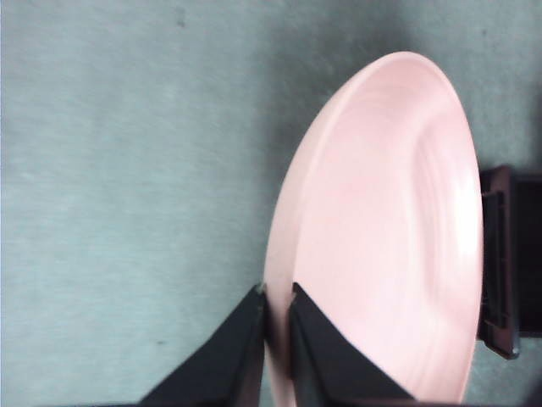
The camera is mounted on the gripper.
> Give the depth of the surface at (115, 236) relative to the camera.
11.8 inches
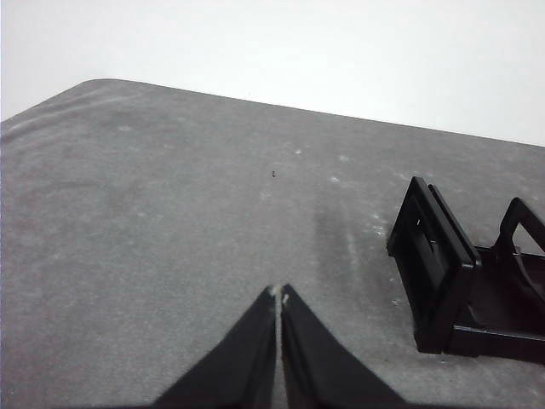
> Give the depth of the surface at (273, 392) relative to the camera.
9.0 inches
